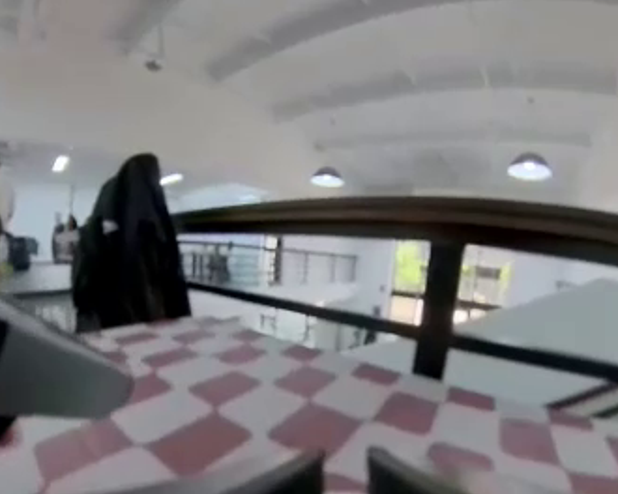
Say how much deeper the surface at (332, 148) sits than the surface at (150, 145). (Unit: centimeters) around 210 cm
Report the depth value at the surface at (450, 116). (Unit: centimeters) around 423 cm
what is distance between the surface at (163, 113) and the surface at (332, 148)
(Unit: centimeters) around 323 cm
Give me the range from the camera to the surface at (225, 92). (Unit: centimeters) around 434 cm
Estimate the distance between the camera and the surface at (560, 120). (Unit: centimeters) around 327 cm
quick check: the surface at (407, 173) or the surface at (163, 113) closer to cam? the surface at (163, 113)
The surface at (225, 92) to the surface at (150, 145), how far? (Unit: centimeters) around 142 cm
